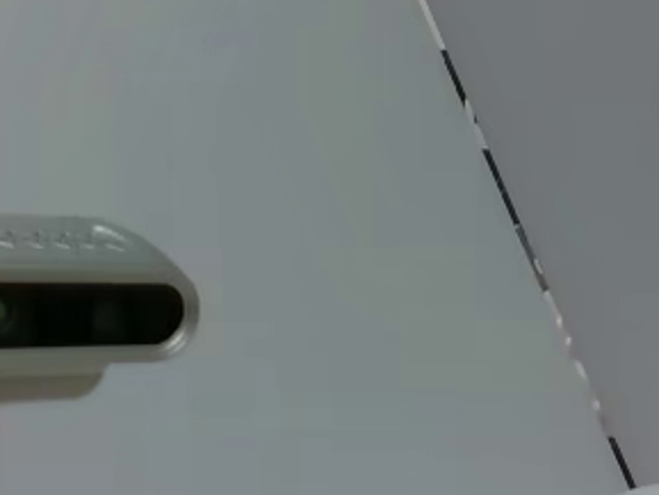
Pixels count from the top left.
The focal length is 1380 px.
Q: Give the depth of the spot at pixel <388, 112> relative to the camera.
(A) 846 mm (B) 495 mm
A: (A)
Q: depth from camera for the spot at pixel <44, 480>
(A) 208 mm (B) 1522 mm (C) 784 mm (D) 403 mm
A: (C)
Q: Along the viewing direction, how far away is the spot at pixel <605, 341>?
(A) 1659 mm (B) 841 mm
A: (B)
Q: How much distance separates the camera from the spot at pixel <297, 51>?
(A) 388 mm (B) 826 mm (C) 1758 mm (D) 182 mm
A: (B)
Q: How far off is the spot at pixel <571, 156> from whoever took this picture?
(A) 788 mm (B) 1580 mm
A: (A)
